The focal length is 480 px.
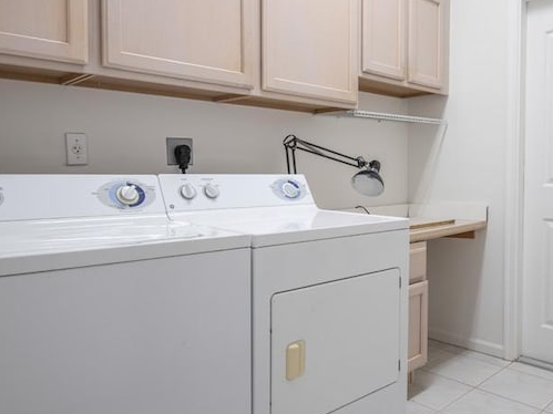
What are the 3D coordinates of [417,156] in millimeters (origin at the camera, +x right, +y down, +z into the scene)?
(893, -321, 3032)

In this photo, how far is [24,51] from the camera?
131 cm

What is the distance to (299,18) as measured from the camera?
6.36 ft

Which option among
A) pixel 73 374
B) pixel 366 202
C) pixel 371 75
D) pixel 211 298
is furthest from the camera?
pixel 366 202

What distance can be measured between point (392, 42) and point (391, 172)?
0.84 meters

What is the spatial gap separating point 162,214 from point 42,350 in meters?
0.68

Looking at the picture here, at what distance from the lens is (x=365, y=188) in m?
1.94

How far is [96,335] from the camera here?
103 centimetres

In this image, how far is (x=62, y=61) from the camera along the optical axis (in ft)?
4.49

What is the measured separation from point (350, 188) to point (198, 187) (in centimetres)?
119

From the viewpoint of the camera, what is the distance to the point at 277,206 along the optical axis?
190cm

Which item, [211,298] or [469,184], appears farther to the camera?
[469,184]

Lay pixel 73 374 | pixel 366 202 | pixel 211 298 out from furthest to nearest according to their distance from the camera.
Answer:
pixel 366 202 → pixel 211 298 → pixel 73 374

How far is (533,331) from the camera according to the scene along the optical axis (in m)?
2.67

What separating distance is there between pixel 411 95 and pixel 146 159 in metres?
1.79

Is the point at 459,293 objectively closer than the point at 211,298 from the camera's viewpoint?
No

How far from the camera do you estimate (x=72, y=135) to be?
170 cm

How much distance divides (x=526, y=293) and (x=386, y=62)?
4.94 ft

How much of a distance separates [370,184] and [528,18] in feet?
4.92

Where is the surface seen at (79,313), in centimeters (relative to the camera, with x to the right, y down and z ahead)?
(-41, 22, 101)

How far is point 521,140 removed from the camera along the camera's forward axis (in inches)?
102

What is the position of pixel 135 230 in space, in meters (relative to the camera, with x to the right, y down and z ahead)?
(-0.38, 0.06, 1.31)

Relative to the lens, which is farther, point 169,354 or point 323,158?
point 323,158
